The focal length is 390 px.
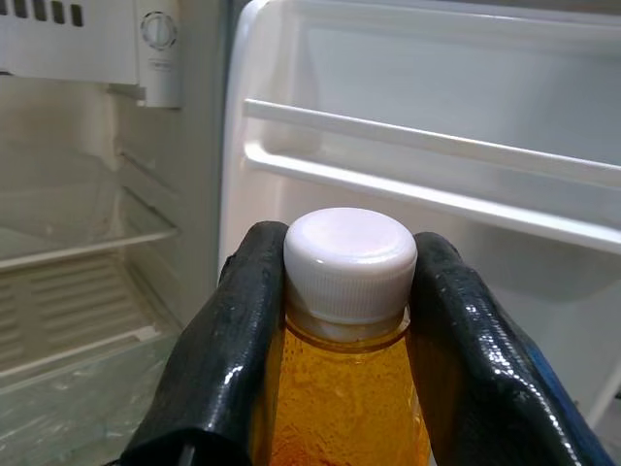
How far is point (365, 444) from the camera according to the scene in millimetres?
91

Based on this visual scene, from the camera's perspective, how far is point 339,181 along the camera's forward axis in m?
0.325

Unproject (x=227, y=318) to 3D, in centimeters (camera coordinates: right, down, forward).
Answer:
(-1.3, 1.4, 6.1)

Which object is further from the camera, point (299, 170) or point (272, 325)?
point (299, 170)

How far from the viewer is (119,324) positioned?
2.038 ft

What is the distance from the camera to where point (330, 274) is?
7.5 centimetres

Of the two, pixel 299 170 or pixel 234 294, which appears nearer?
pixel 234 294

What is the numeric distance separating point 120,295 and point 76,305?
0.068 metres

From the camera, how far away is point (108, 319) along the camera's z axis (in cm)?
62.6

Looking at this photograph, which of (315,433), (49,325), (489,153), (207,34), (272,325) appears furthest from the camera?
(49,325)

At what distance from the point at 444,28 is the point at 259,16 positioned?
0.474 feet

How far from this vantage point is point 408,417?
0.090m

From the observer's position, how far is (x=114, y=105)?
0.679 metres

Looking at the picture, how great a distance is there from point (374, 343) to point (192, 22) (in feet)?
1.475

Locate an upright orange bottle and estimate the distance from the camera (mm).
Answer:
(340,407), 87 mm

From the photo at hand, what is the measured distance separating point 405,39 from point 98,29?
320 mm

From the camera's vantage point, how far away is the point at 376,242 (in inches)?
3.21

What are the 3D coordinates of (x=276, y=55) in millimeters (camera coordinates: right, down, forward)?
(-30, -150, 339)
